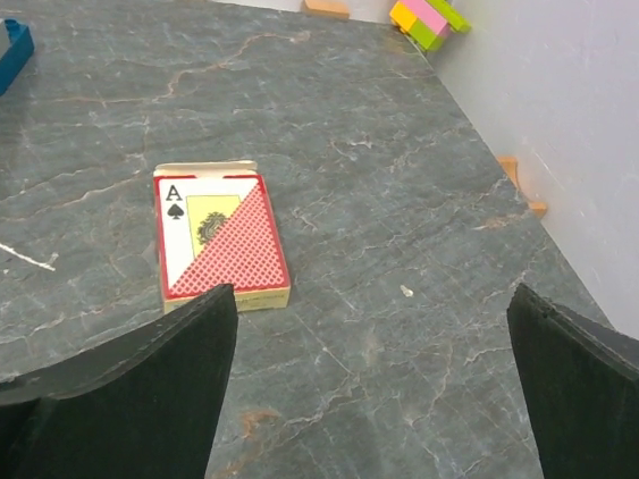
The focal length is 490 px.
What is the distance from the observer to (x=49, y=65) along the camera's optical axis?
390mm

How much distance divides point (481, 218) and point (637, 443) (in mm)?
322

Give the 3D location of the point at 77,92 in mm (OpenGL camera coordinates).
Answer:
(-173, 107, -376)

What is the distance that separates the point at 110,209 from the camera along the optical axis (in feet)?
1.018

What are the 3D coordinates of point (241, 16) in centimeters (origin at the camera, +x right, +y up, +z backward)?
(-7.8, 22.6, -50.8)

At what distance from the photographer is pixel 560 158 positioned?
427mm

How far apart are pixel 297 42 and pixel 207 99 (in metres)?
0.144

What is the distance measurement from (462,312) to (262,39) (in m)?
0.333

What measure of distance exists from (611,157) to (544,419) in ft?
1.109

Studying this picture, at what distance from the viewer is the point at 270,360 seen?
26.5 cm

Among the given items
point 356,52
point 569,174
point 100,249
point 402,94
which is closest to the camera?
point 100,249

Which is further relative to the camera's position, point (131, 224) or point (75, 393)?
point (131, 224)

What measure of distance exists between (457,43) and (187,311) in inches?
21.16

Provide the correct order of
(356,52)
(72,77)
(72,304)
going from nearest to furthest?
(72,304) < (72,77) < (356,52)

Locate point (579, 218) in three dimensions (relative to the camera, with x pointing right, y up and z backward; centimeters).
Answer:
(23.1, 1.9, -41.2)

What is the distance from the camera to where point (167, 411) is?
0.103 m

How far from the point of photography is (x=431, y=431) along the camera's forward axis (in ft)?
0.832

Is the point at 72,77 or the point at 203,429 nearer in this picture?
the point at 203,429

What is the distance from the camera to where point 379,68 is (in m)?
0.500

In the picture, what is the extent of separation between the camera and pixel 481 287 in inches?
12.98

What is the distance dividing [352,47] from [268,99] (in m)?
0.149

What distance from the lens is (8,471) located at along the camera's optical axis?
6.2 cm

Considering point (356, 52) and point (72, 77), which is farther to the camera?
point (356, 52)
